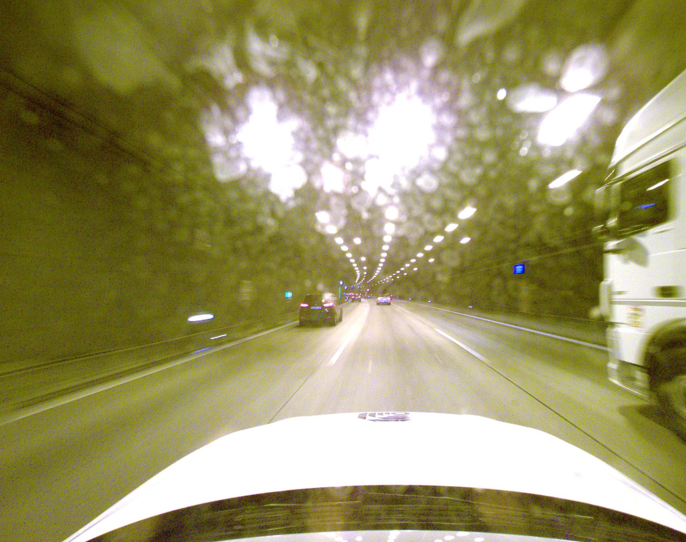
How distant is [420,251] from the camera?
26.1 meters

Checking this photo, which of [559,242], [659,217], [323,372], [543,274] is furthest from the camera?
[543,274]

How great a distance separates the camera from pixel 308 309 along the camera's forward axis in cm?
1402

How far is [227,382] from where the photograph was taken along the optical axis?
5874 millimetres

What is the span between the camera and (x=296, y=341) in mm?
10605

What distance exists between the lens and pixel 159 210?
9927mm

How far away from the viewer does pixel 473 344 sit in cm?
881

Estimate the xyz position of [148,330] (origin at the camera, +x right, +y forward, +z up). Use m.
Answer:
(-5.25, 9.33, -1.63)

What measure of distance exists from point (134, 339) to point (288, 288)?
13.9m

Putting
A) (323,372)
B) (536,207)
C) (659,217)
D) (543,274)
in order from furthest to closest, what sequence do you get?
(543,274)
(536,207)
(323,372)
(659,217)

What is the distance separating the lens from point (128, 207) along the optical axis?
346 inches

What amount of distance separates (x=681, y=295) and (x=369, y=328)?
11.5 metres

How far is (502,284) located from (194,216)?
858 inches

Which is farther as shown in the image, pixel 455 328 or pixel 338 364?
pixel 455 328

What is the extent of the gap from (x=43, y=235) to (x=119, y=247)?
1727 millimetres

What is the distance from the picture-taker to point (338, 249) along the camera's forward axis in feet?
82.8

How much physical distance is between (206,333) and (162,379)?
239 inches

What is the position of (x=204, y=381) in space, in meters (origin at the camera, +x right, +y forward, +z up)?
(-2.49, 6.06, -2.01)

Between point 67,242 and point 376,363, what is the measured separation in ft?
22.1

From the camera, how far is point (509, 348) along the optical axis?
7.98 m

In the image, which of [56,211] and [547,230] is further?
[547,230]

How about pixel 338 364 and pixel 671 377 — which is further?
pixel 338 364

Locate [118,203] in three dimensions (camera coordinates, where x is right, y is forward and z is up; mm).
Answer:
(-5303, 8462, 1557)
